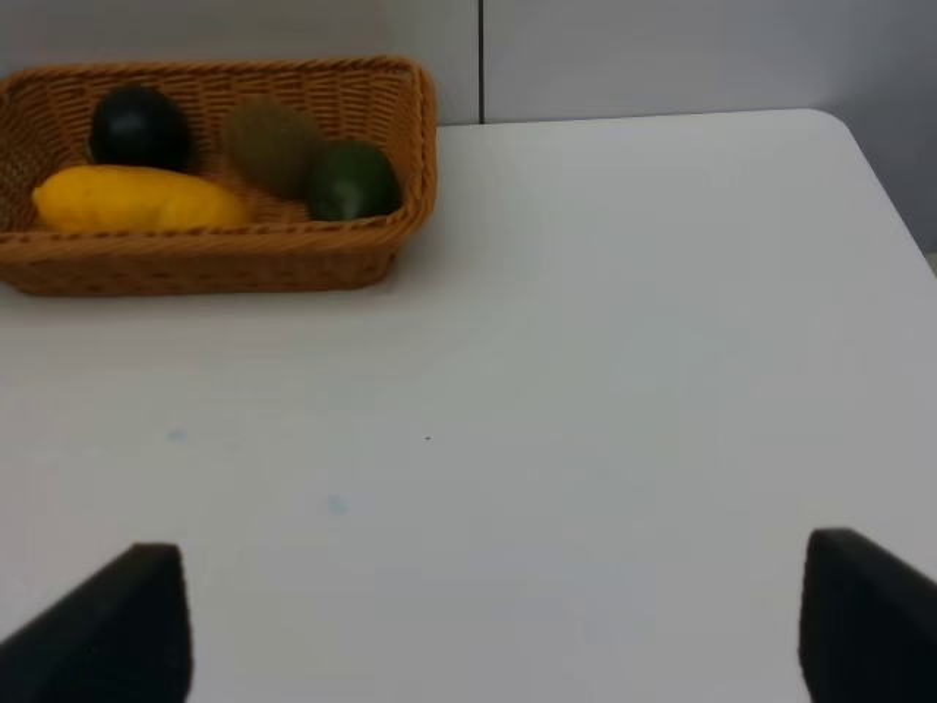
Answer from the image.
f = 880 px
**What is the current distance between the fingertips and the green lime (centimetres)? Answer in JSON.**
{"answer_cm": 40.6}

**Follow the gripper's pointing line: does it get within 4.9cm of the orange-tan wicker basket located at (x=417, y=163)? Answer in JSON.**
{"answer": true}

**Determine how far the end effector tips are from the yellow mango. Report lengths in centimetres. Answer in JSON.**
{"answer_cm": 42.9}

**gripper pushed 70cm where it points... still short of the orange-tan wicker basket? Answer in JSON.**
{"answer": false}

